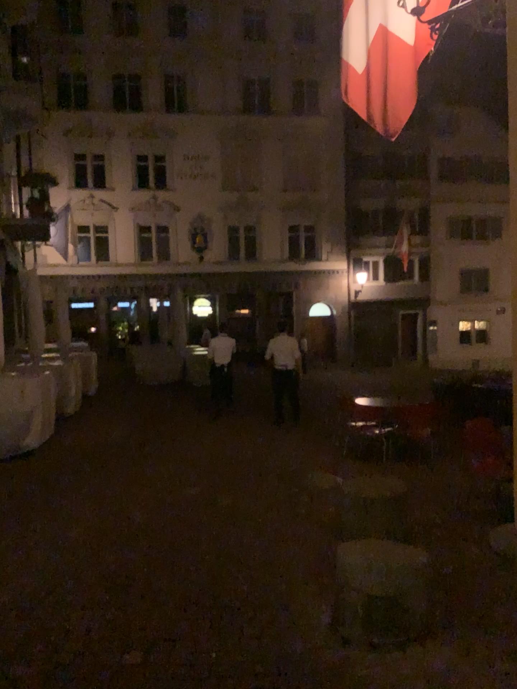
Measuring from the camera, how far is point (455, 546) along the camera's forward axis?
13.3 ft

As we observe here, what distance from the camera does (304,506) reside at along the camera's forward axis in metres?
4.84

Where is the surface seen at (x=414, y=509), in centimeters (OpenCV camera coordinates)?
(124, 136, 454)

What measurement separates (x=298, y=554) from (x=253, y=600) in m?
0.71

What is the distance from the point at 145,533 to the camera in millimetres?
4289

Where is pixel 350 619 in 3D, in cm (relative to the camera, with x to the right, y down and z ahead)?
(47, 142, 290)

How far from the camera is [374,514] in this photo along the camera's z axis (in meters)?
4.20

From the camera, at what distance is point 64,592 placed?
3.40m

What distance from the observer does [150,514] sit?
4645 mm

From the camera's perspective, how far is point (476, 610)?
3152 millimetres

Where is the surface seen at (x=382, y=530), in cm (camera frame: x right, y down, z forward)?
(88, 136, 405)

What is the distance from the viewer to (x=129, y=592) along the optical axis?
343 centimetres

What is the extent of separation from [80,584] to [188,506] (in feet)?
4.63

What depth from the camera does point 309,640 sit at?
294 centimetres
